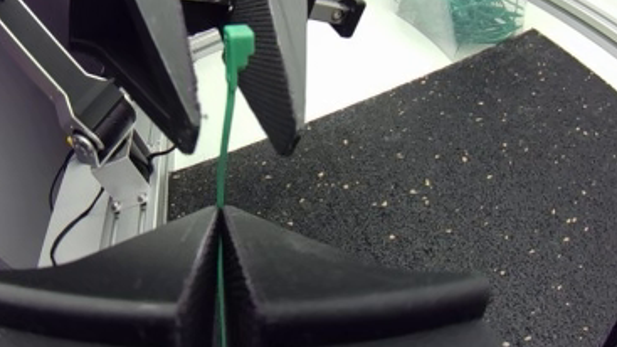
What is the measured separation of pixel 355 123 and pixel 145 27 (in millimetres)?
402

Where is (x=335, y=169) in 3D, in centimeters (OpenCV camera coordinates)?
(3.0, -0.4, 43.1)

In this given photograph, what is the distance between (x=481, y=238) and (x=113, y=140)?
0.40m

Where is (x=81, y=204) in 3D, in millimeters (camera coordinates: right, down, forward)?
(-349, 60, 523)

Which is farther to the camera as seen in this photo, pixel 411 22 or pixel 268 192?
pixel 411 22

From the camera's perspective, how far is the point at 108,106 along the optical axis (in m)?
0.39

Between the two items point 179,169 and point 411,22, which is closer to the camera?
point 179,169

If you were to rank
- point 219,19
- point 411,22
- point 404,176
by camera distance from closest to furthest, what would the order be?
1. point 219,19
2. point 404,176
3. point 411,22

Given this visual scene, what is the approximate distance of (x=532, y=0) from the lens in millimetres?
557

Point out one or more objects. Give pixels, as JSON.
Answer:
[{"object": "cable tie", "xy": [226, 125]}]

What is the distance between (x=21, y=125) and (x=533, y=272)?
2101mm

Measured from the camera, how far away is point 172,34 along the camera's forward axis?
83mm

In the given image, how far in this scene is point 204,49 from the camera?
2.449 feet

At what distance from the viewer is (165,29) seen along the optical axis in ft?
0.27

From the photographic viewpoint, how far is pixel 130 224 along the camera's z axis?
0.42 m

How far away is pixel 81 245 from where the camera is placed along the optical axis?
461 millimetres

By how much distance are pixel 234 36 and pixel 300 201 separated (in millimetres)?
339

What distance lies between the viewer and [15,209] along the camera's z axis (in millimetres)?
1400
